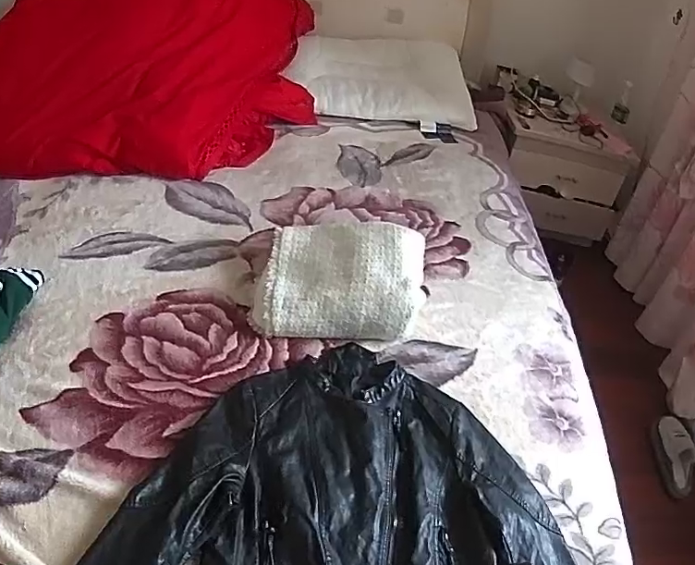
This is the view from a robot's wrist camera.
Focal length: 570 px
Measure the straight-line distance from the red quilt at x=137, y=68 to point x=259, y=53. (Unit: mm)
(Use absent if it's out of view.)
About 342 millimetres, straight-line.

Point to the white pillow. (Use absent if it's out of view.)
x=384, y=81

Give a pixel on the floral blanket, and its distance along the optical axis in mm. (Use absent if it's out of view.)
x=29, y=383, 852 millimetres

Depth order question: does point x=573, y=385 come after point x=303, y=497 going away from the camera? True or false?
True

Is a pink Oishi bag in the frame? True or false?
False

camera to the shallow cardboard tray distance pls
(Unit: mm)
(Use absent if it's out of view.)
absent

